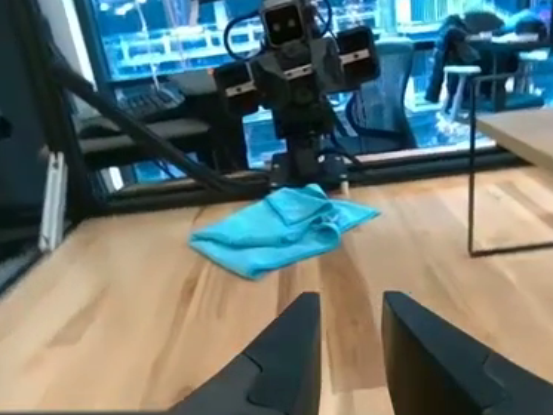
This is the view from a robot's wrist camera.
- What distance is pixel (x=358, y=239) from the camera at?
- 57.8 cm
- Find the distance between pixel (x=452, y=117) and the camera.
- 332.2 cm
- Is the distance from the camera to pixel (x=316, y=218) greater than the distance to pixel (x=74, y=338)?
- yes
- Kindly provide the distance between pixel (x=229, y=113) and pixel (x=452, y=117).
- 306.9 cm
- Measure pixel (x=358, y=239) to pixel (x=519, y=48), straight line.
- 211.9 cm
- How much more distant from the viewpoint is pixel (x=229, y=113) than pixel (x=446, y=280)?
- 12.9 cm
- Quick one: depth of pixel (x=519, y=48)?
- 223.2 cm
